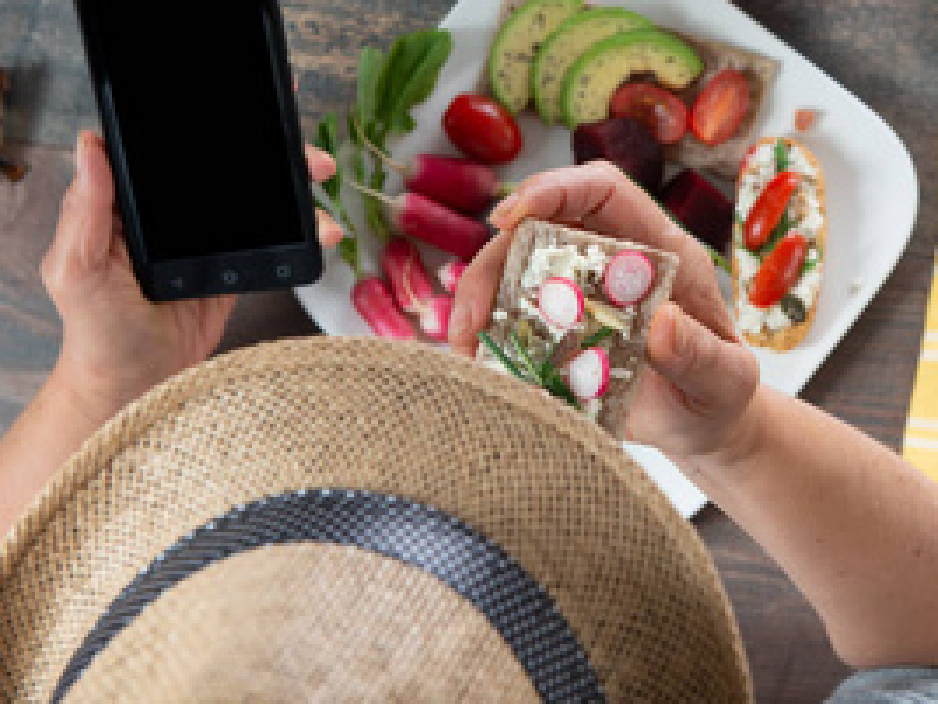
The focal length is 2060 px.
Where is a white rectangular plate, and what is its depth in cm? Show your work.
Pixel: (691, 12)
Edge pixels: (453, 12), (901, 250)
Size in pixels = sqrt((901 - 453)^2 + (250 - 12)^2) = 507 px
Actual size ≈ 23.9 cm
Distance = focal length * actual size / size in pixels = 2060 * 23.9 / 507 = 97.1 cm
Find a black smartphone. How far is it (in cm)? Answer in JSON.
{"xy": [201, 124], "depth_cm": 84.7}
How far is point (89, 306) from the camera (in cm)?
87.2
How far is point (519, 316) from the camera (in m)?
0.826
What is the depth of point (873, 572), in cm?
85.6
